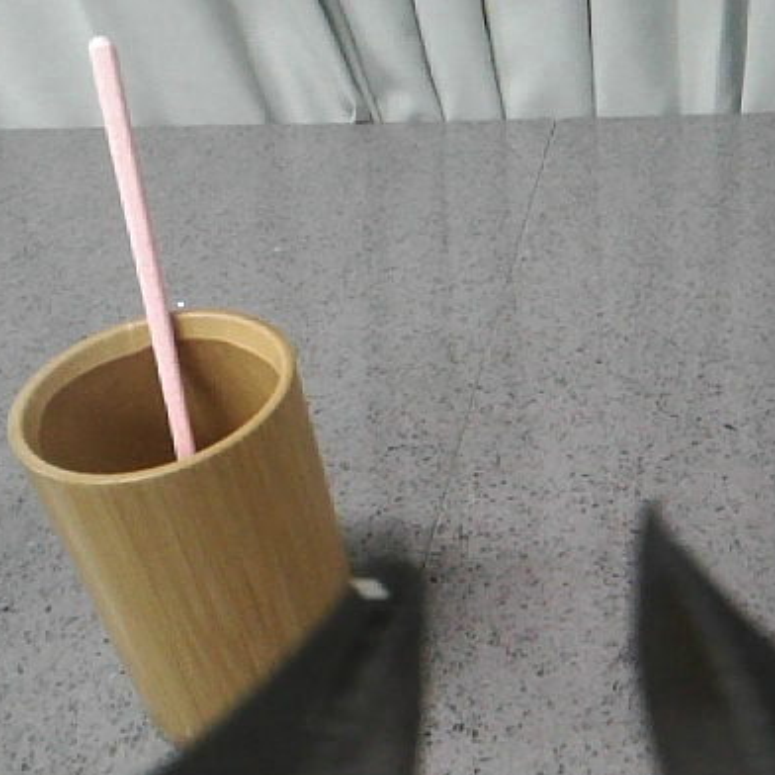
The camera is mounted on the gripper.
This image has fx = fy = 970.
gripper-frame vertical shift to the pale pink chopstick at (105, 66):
4.8 cm up
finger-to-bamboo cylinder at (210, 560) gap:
18.6 cm
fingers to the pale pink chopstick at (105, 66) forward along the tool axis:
20.9 cm
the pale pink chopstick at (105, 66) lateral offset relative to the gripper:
12.5 cm to the left
